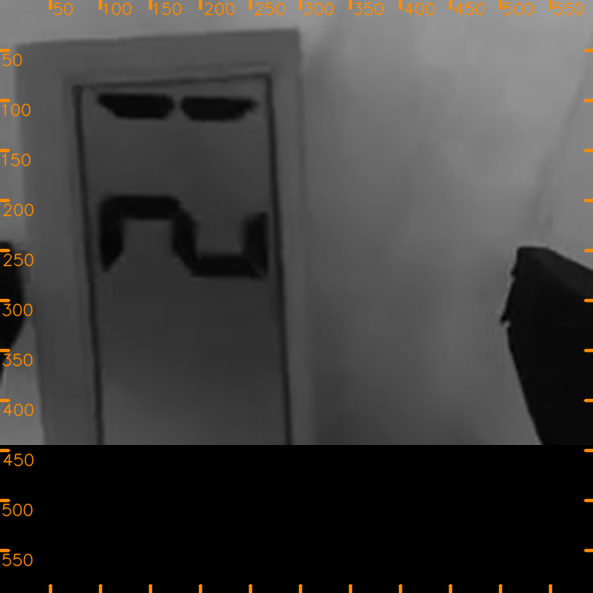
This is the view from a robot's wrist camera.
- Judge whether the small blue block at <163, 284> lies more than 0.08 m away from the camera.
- Yes
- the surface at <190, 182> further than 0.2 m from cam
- No
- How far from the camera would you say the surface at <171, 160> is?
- 0.097 m
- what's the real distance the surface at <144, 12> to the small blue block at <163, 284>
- 0.031 m
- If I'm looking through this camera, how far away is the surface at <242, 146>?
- 0.098 m
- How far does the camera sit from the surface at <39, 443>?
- 0.108 m
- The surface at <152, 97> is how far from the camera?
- 0.095 m
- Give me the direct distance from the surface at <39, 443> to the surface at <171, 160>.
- 0.040 m
